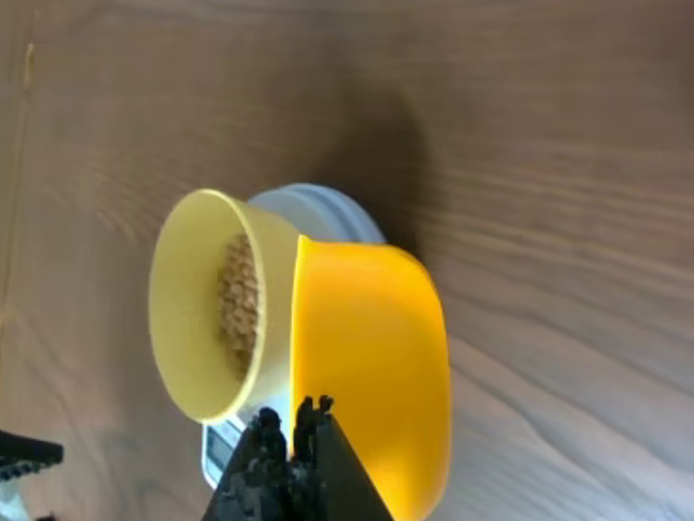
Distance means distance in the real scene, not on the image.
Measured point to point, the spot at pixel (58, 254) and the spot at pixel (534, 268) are 26.0 inches apart.
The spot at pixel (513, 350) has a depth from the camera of 10.9 inches.
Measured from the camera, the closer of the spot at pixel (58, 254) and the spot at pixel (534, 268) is the spot at pixel (534, 268).
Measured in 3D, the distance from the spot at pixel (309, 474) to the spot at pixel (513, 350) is 8.5 inches.
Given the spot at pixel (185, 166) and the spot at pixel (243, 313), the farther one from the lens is the spot at pixel (185, 166).
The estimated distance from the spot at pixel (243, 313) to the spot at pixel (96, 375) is 14.5 inches.
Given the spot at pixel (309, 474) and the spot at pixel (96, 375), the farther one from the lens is the spot at pixel (96, 375).
